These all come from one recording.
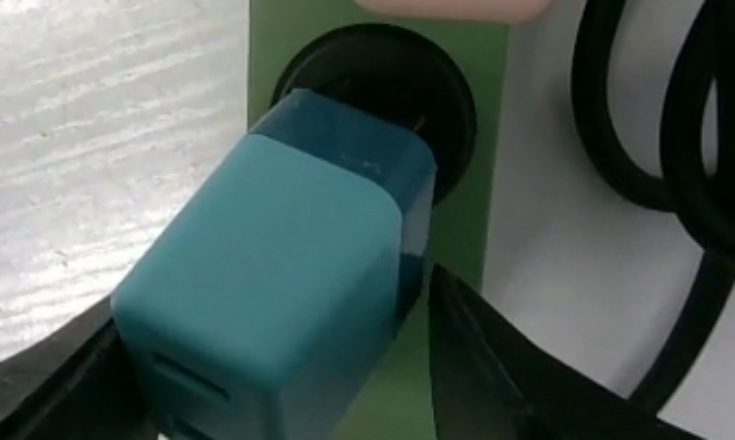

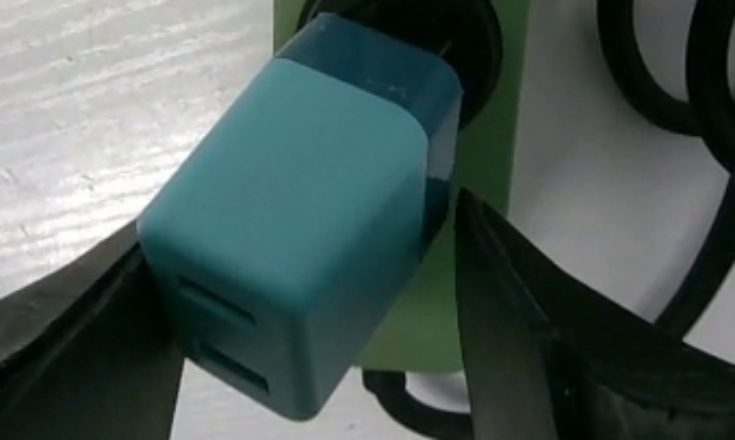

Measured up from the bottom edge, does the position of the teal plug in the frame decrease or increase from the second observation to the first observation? decrease
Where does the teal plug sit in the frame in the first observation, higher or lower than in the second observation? lower
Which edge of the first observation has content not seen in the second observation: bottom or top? top
